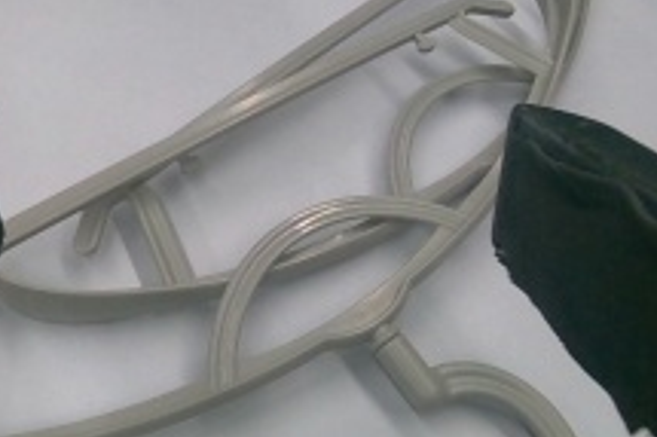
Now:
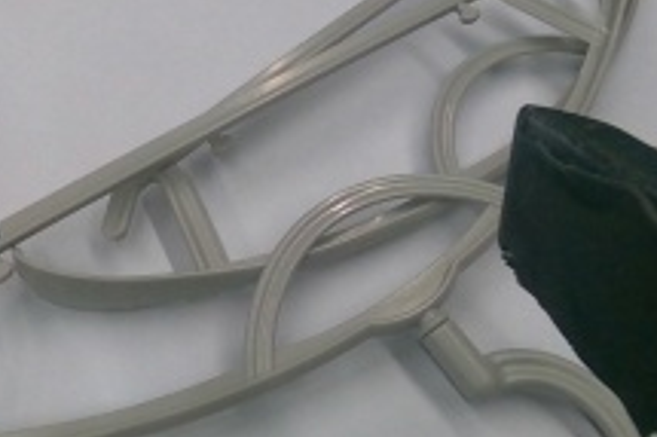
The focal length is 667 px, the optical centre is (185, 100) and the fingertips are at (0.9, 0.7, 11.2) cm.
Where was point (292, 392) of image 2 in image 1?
[252, 402]
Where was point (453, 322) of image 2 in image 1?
[403, 336]
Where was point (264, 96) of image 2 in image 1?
[234, 117]
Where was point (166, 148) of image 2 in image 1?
[139, 166]
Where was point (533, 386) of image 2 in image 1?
[475, 396]
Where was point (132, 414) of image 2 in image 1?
[101, 422]
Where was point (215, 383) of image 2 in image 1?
[180, 393]
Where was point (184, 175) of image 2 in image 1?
[154, 193]
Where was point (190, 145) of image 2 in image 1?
[162, 163]
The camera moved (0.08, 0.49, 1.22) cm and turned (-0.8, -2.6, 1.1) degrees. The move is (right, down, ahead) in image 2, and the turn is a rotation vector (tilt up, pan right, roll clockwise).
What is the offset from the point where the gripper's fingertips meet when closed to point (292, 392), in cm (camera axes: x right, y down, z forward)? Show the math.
Same point in image 1: (252, 402)
Lens distortion: small
Without the rotation = (252, 402) rotated by (0.8, 2.6, -1.1) degrees = (288, 391)
Shift in x = 288 − 292 = -4 px, too small to triangulate
Estimated depth ≈ 22.0 cm
Right of the camera = (x − centre x) × depth ÷ focal length = (292 − 185) × 22.0 ÷ 667 = 3.5 cm
Down from the camera = (y − centre y) × depth ÷ focal length = (392 − 100) × 22.0 ÷ 667 = 9.6 cm
From the fingertips = (right, down, depth) − fingertips = (3.5, 9.6, 22.0) − (0.9, 0.7, 11.2) = (2.6, 8.9, 10.8) cm
Between the fingers? no
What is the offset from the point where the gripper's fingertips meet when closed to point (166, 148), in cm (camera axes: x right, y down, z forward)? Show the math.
Same point in image 1: (139, 166)
Lens distortion: small
Without the rotation = (139, 166) rotated by (0.8, 2.6, -1.1) degrees = (171, 157)
Shift in y = 157 − 148 = 9 px, too small to triangulate
Estimated depth ≈ 26.3 cm
Right of the camera = (x − centre x) × depth ÷ focal length = (166 − 185) × 26.3 ÷ 667 = -0.7 cm
Down from the camera = (y − centre y) × depth ÷ focal length = (148 − 100) × 26.3 ÷ 667 = 1.9 cm
From the fingertips = (right, down, depth) − fingertips = (-0.7, 1.9, 26.3) − (0.9, 0.7, 11.2) = (-1.6, 1.2, 15.1) cm
Between the fingers? no
